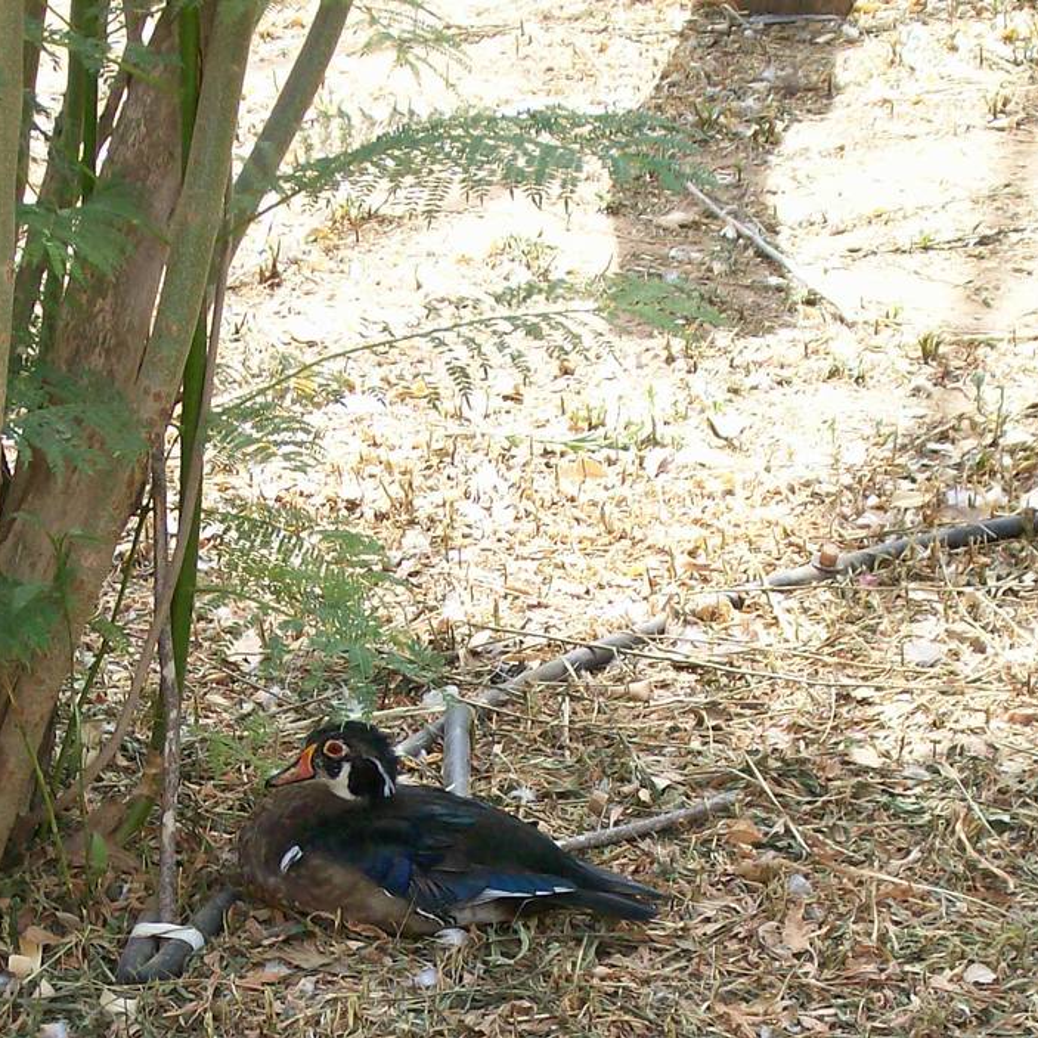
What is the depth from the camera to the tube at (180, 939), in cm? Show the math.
Edges: (118, 958), (236, 901)
Real span across the view ≈ 11.1 cm
Span in pixels = sqrt((236 - 118)^2 + (958 - 901)^2) = 131 px
Focal length ≈ 4770 px
Depth = focal length * real span / span in pixels = 4770 * 11.1 / 131 = 404.2 cm
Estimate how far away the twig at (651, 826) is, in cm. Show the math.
Edges: (566, 849), (741, 798)
Real span across the view ≈ 16.5 cm
Span in pixels = sqrt((741 - 566)^2 + (849 - 798)^2) = 182 px
Depth = focal length * real span / span in pixels = 4770 * 16.5 / 182 = 432.4 cm
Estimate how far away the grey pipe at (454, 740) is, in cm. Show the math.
Edges: (457, 697), (456, 794)
Real span across the view ≈ 8.7 cm
Span in pixels = sqrt((457 - 456)^2 + (794 - 697)^2) = 97 px
Depth = focal length * real span / span in pixels = 4770 * 8.7 / 97 = 427.8 cm
